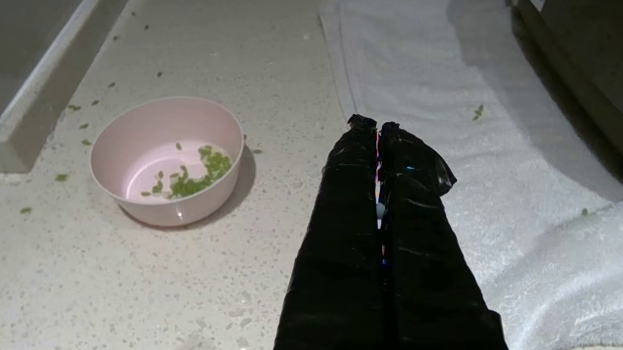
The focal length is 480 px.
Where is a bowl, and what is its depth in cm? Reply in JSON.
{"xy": [150, 145], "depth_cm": 41.9}
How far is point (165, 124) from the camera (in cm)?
42.1
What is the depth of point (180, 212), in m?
0.359
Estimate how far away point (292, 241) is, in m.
0.372
